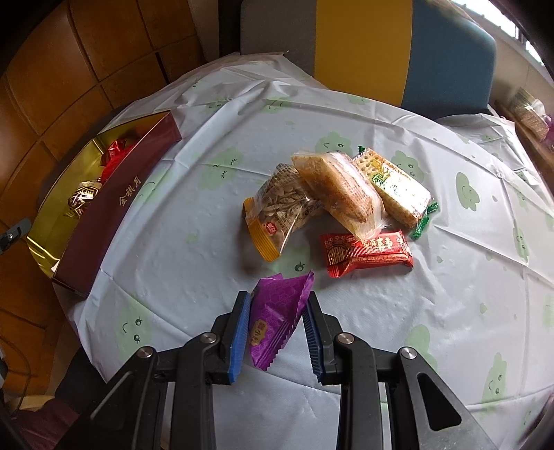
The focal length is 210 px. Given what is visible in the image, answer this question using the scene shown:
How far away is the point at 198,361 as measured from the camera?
0.061 m

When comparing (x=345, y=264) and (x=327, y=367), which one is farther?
(x=345, y=264)

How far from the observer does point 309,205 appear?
0.157 meters

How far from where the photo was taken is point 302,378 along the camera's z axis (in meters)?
0.122

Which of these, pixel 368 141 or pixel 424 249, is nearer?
pixel 424 249

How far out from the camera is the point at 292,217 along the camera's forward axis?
154mm

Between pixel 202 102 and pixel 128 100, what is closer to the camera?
pixel 202 102

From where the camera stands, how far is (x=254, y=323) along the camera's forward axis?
105 mm

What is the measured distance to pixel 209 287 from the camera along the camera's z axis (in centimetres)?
16.0

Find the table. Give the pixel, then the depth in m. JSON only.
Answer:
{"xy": [207, 166], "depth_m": 0.231}

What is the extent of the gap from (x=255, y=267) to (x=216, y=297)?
39 millimetres

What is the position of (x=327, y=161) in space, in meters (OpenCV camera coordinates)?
(0.039, -0.060, 0.148)

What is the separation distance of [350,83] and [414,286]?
852 mm

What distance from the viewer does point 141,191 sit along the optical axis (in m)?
0.227

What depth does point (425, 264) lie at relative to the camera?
0.154 m

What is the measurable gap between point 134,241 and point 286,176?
0.562 feet

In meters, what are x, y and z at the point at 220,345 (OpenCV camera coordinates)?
(-0.021, 0.040, 0.073)

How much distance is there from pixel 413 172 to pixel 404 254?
0.127 m
